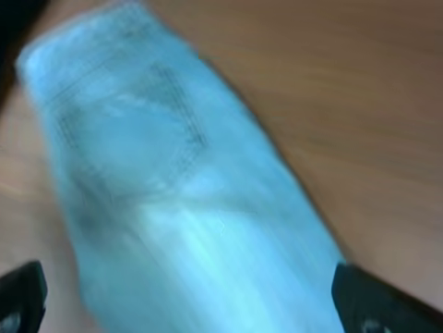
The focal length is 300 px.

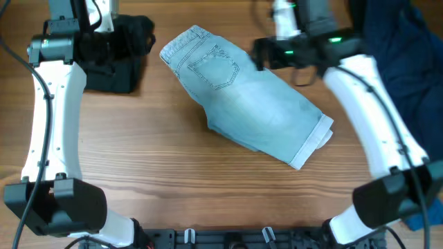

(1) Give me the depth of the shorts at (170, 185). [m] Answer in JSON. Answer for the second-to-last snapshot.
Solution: {"result_m": 0.296}
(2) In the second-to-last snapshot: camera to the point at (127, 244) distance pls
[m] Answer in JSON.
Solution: {"result_m": 0.293}
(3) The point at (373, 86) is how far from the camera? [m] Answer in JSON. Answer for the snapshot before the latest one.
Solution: {"result_m": 0.321}
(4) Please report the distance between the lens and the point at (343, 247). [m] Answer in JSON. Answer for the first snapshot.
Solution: {"result_m": 0.303}
